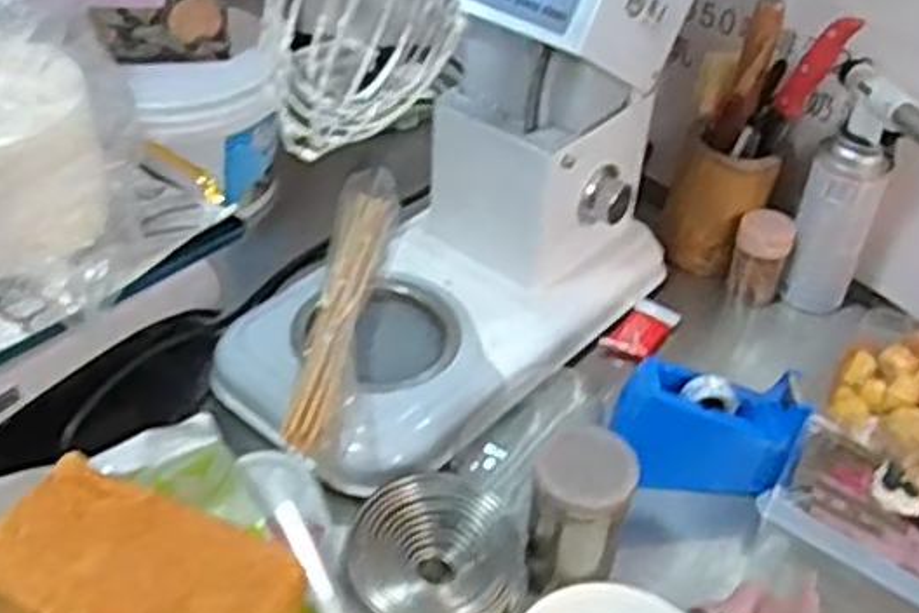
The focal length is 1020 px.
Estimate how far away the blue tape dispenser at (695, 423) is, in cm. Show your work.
Endpoints: (610, 417), (799, 442)
Actual size ≈ 14.8 cm
Apparent size = √((799 − 610)² + (442 − 417)²) = 191 px
Depth = focal length × actual size ÷ apparent size = 1020 × 14.8 ÷ 191 = 79.0 cm
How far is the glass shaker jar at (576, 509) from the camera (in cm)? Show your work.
Endpoints: (589, 424), (576, 583)
Actual size ≈ 10.8 cm
Apparent size = √((589 − 576)² + (583 − 424)²) = 160 px
Depth = focal length × actual size ÷ apparent size = 1020 × 10.8 ÷ 160 = 68.8 cm
